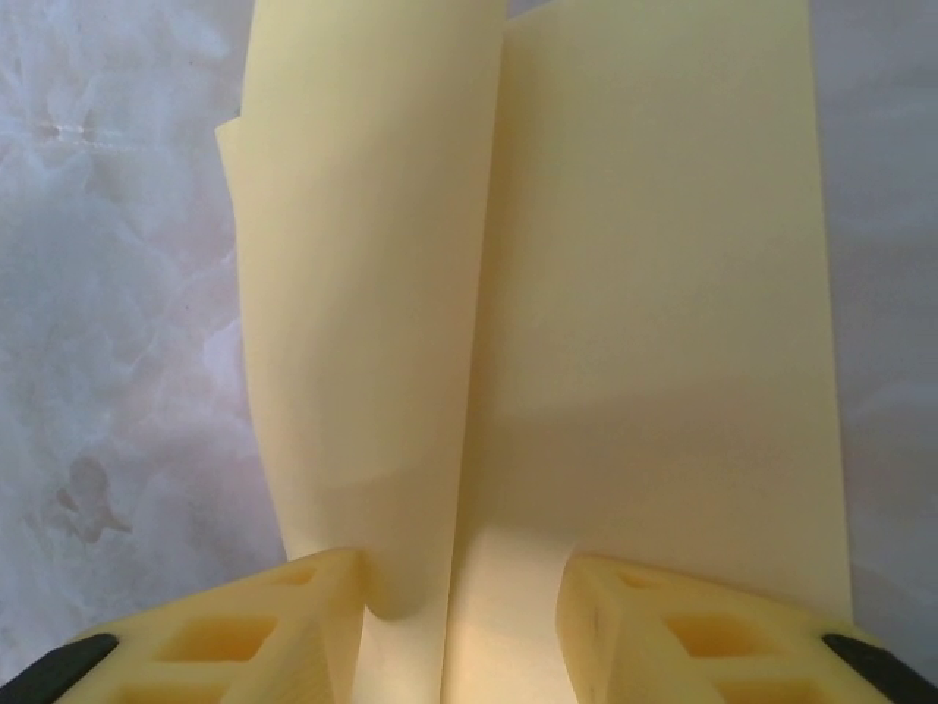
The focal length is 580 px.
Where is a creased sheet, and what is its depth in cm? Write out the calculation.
Pixel: (652, 407)
Edges: (475, 352), (831, 352)
Span in the image = 831 - 475 = 356 px
Real span: about 4.6 cm
Distance from the camera = focal length * real span / span in the image = 580 * 4.6 / 356 = 7.5 cm
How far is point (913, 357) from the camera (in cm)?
6.2
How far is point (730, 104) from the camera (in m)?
0.066
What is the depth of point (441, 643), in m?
0.104
